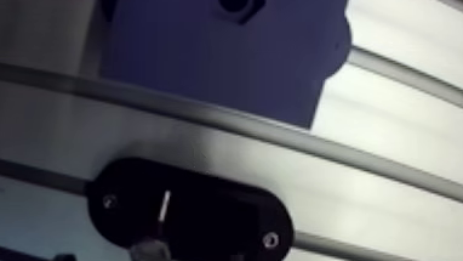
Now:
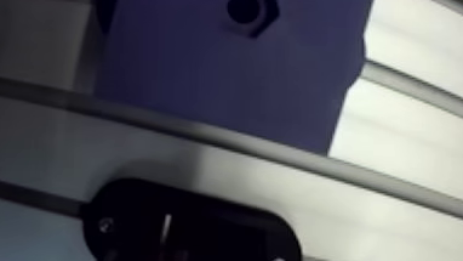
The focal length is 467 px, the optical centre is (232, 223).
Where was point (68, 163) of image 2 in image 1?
[74, 144]
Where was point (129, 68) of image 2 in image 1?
[130, 52]
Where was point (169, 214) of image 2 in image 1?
[168, 190]
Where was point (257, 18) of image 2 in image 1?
[245, 7]
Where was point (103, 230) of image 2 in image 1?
[107, 205]
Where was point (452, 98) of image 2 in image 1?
[437, 83]
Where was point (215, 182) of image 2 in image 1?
[212, 162]
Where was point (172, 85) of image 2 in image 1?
[169, 67]
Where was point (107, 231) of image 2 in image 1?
[110, 206]
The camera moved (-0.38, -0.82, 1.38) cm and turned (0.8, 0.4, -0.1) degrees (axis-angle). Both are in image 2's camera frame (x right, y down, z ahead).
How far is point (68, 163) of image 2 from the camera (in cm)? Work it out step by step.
Match in image 1: (74, 144)
Lens distortion: too large to triangulate
Depth ≈ 20.7 cm
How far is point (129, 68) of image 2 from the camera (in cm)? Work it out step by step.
Match in image 1: (130, 52)
Lens distortion: too large to triangulate
Depth ≈ 12.9 cm
